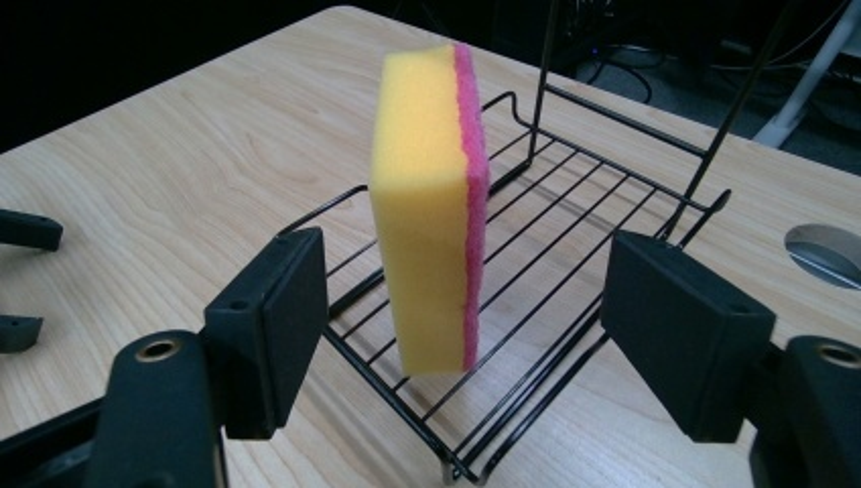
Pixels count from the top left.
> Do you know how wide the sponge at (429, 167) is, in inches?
1.1
